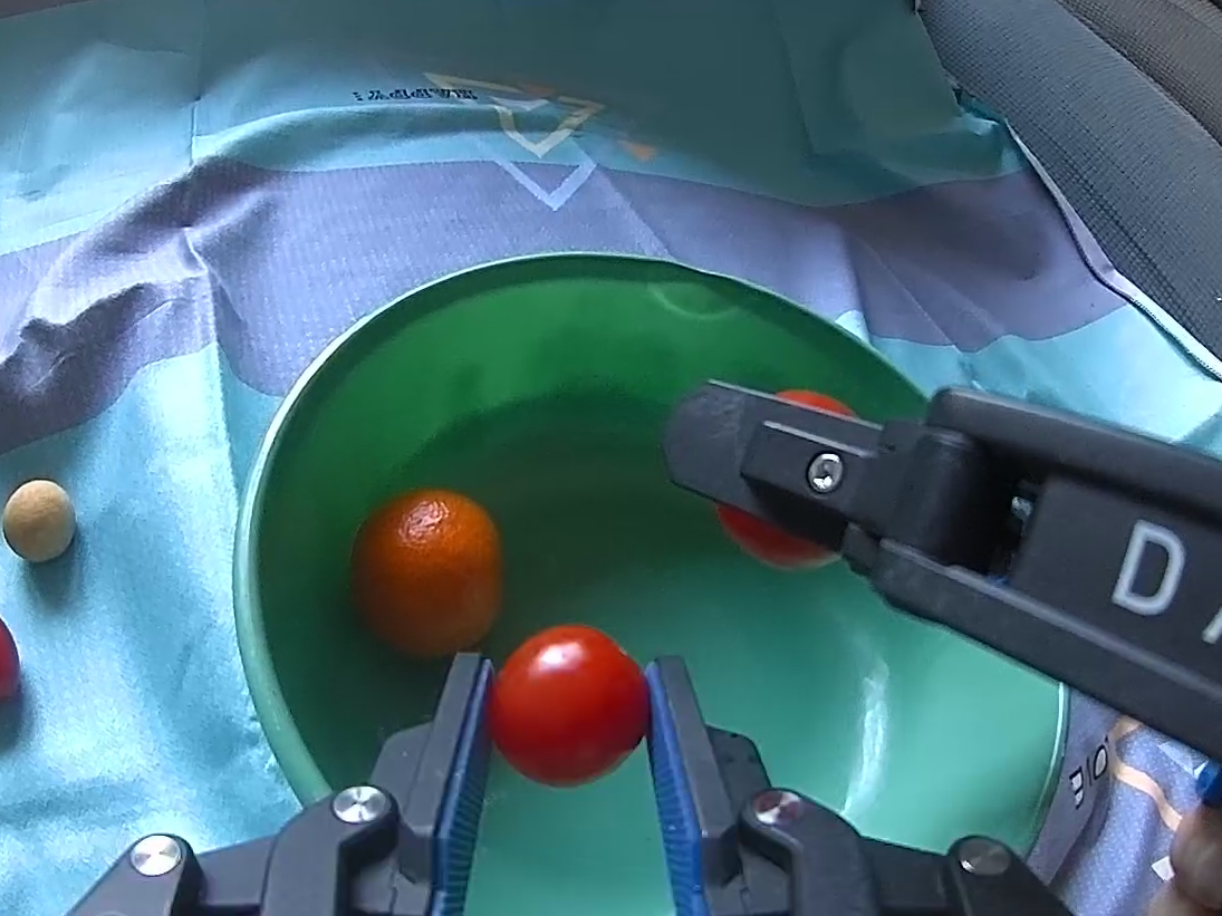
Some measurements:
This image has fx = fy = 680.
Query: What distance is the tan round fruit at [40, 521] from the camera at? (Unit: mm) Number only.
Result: 164
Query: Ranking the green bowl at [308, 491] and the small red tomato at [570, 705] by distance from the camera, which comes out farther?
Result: green bowl
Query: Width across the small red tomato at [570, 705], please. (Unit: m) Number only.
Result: 0.027
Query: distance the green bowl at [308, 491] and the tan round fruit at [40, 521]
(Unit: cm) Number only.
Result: 10.6
